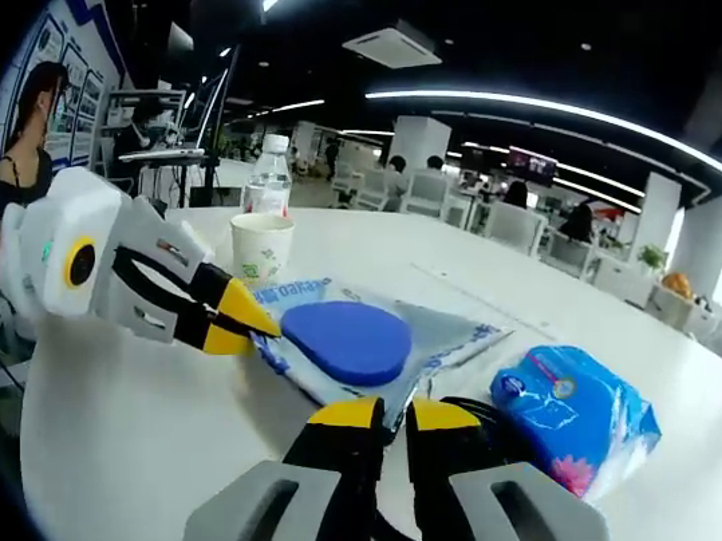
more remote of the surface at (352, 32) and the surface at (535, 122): The surface at (535, 122).
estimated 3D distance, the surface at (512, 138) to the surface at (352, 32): 3.50 m.
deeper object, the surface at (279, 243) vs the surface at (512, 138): The surface at (512, 138).
